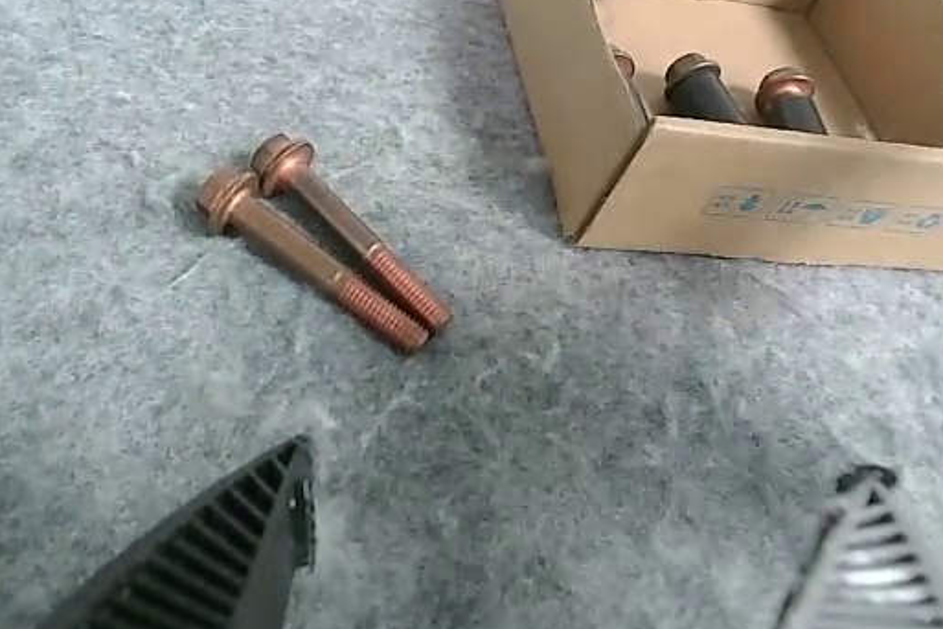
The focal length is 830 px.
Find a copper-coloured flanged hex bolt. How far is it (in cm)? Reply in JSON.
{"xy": [228, 201], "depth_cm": 23.1}
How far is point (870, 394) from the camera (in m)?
0.255
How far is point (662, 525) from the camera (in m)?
0.214
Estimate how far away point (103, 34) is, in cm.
28.2
